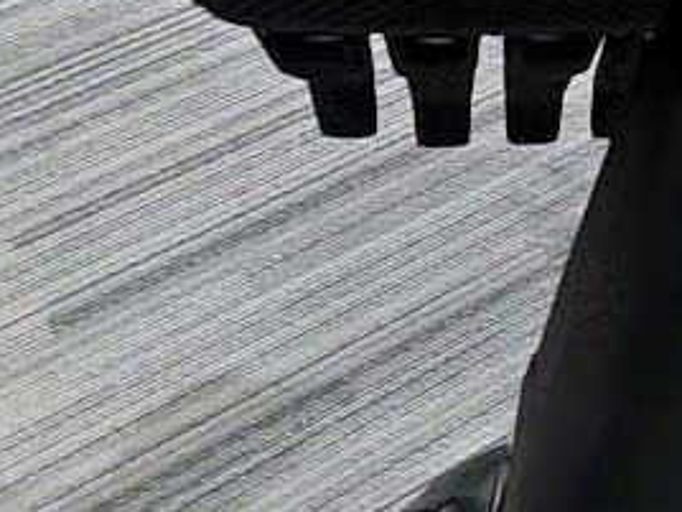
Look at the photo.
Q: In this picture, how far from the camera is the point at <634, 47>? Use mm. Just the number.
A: 106
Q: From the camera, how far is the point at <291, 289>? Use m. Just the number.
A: 0.648
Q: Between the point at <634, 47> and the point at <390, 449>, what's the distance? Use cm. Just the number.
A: 53.3
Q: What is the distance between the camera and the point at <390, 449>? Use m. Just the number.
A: 0.607
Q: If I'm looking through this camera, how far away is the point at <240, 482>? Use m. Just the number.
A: 0.616
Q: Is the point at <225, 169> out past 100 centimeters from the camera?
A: no
